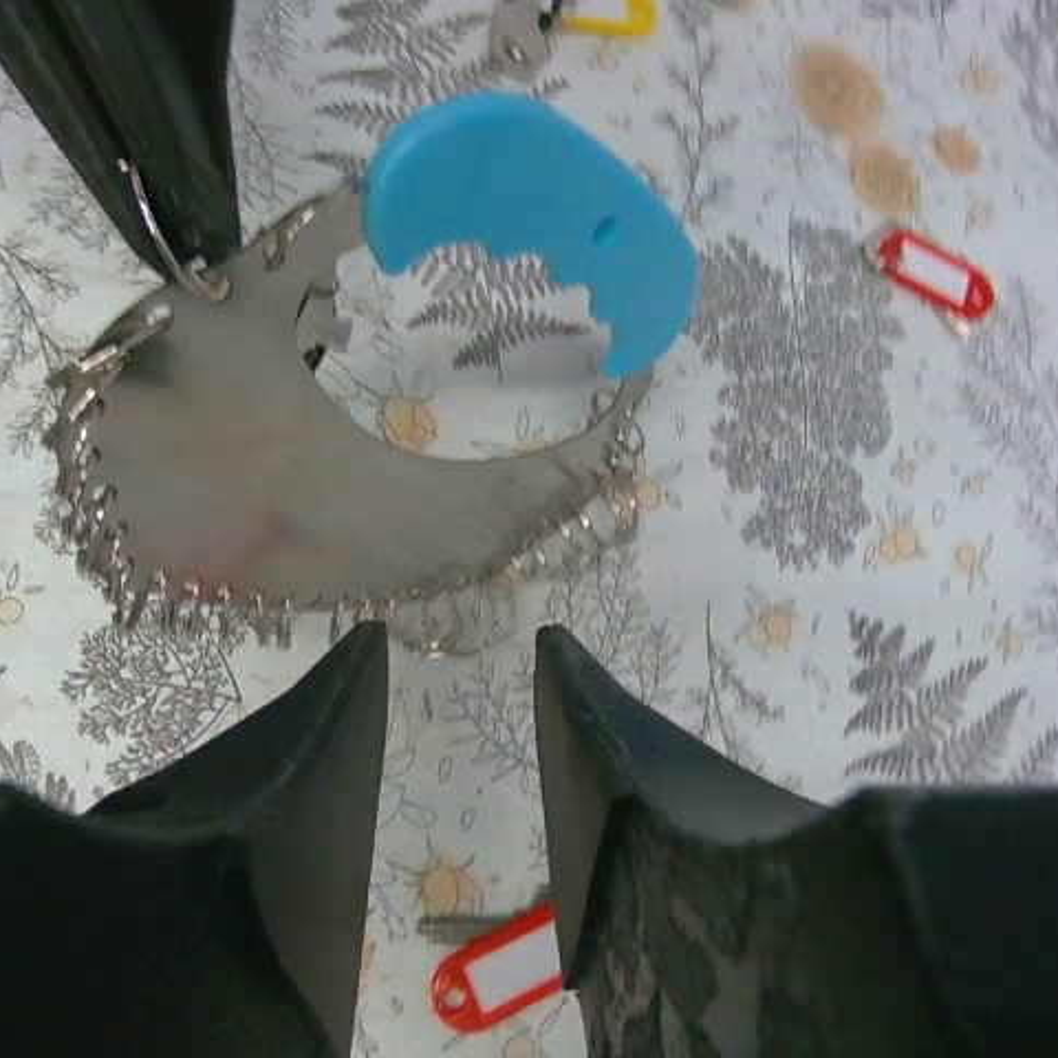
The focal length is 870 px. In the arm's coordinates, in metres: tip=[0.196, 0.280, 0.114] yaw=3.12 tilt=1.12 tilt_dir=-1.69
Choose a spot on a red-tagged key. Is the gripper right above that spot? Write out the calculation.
Red-tagged key: at (503, 970)
Where the gripper would land: (392, 686)
Offset right in the picture ≈ 0.033 m
Offset up in the picture ≈ -0.079 m
Picture right, in the arm's axes = (cos(yaw), sin(yaw)) = (cos(3.12), sin(3.12)) = (-1.000, 0.022)
Picture up, in the arm's axes = (-sin(yaw), cos(yaw)) = (-0.022, -1.000)
Move = offset right × picture right + offset up × picture up = 0.033 × (-1.000, 0.022) + (-0.079) × (-0.022, -1.000) = (-0.031, 0.080) m
Target = tip + move = (0.196, 0.280) + (-0.031, 0.080) = (0.165, 0.360) m
Length of the move = √((-0.031)² + 0.080²) = 0.086 m
Lined up (within 0.02 m)? 0.086 ≥ 0.02, so no
